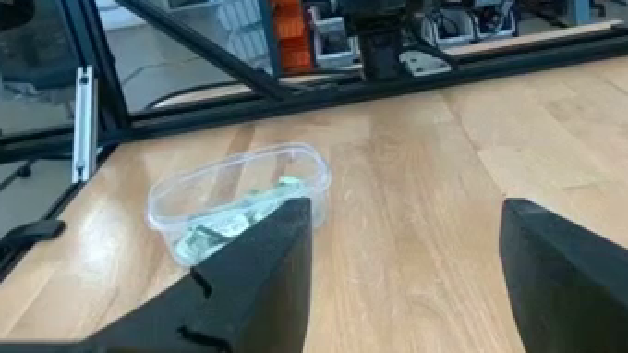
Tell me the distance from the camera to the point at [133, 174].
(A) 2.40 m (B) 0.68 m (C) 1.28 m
B
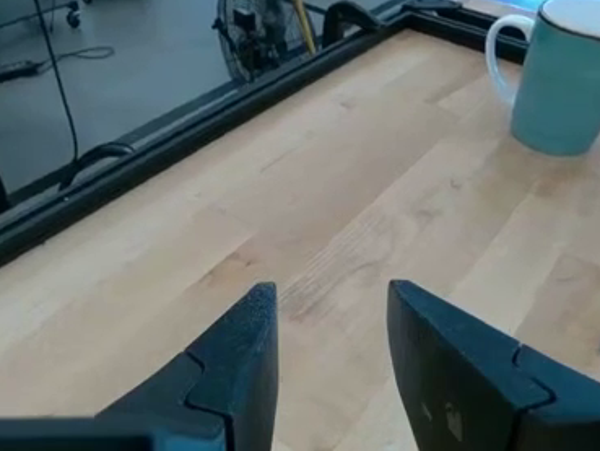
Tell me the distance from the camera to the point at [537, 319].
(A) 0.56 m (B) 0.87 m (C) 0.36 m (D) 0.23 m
C
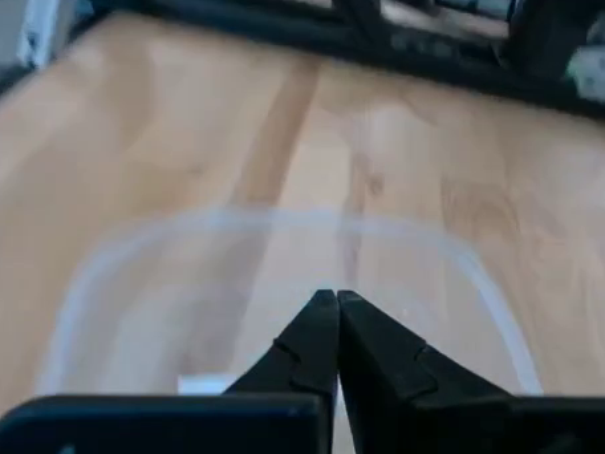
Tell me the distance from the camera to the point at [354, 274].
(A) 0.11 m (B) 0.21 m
B
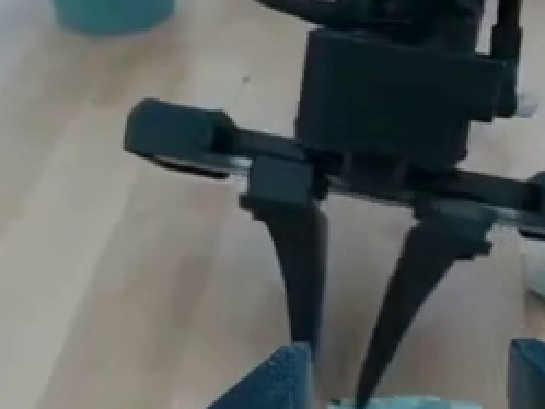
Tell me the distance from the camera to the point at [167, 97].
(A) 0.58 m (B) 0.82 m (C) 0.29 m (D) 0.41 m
D
